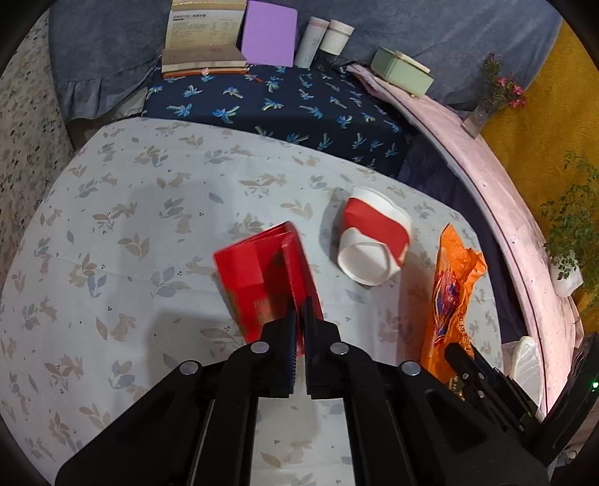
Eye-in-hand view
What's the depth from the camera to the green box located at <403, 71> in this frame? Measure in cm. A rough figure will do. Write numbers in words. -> fifty-two centimetres
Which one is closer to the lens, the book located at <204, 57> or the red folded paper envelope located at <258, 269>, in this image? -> the red folded paper envelope
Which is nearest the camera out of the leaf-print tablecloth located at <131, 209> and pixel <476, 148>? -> the leaf-print tablecloth located at <131, 209>
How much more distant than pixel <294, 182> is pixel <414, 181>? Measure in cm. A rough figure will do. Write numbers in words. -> forty-three centimetres
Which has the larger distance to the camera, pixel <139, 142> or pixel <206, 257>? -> pixel <139, 142>
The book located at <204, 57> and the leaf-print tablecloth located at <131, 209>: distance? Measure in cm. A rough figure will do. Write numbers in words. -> forty-six centimetres
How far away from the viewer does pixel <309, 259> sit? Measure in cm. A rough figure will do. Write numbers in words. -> twenty-one centimetres
